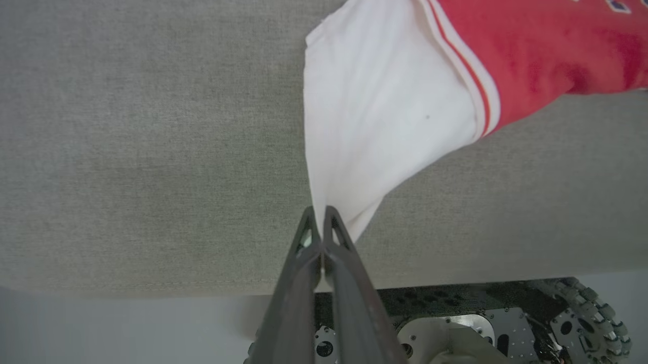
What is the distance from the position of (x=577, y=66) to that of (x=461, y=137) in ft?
0.298

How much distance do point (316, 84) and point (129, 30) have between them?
0.125 m

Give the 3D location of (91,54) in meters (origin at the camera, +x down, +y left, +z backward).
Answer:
(-0.079, 0.150, -0.154)

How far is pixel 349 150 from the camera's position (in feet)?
0.474

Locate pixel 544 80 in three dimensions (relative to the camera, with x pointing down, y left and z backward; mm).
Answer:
(-61, -145, -154)

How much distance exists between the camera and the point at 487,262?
19.5 cm

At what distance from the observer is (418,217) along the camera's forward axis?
186mm

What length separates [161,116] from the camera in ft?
0.524

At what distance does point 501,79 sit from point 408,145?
0.244ft

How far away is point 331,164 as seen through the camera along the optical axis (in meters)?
0.142

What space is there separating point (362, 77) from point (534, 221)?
0.597ft

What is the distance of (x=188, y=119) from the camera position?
6.30 inches

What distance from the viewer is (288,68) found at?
159 mm

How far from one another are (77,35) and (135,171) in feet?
0.312

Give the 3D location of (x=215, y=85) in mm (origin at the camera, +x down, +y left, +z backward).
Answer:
(-58, 69, -160)

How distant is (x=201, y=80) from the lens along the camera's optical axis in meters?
0.159

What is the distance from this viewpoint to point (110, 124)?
159 mm

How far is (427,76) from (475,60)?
3.1cm
